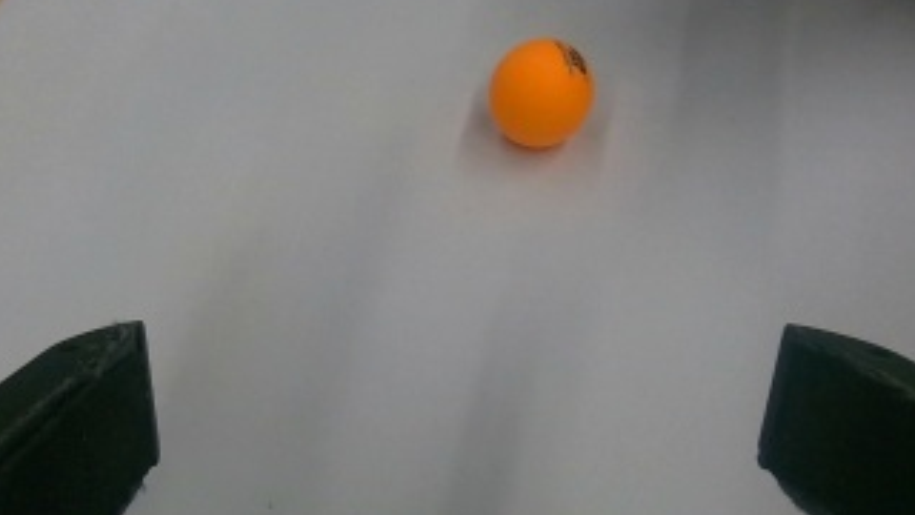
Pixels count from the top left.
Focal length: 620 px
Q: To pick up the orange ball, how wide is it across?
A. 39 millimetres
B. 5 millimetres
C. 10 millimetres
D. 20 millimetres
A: A
